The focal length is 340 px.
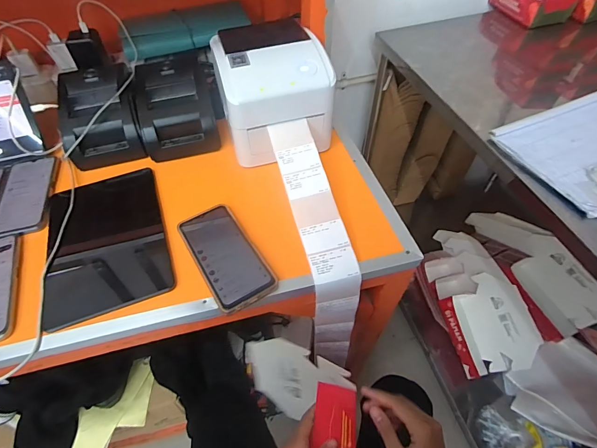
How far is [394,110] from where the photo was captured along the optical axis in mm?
1026

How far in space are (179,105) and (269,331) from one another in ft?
2.217

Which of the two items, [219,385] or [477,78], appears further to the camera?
[219,385]

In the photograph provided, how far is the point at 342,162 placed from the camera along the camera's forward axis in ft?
1.911

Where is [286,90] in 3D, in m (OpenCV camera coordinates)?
(-0.018, -0.191, 0.492)

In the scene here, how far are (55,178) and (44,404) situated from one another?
488mm

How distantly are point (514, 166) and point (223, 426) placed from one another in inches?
36.02

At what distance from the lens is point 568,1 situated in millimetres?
866

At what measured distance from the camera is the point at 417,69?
2.578 ft

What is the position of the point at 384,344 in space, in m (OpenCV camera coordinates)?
(0.341, 0.479, 1.392)

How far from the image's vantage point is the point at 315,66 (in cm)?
51.0

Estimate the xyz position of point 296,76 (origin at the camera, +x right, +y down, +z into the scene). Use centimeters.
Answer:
(-0.4, -21.5, 50.2)

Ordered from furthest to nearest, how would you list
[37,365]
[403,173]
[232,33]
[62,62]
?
[403,173]
[62,62]
[232,33]
[37,365]

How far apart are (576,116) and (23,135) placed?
98.4 cm

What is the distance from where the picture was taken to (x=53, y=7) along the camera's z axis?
736 mm

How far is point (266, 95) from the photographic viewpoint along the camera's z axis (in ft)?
1.595

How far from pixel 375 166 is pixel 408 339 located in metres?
0.669

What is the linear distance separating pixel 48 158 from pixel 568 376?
1.440 meters

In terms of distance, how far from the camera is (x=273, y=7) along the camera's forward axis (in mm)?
790

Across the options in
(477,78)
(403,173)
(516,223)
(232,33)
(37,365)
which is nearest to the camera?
(37,365)

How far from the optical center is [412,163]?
4.201 feet

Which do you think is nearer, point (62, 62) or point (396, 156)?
point (62, 62)

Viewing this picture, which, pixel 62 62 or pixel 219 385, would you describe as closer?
pixel 62 62
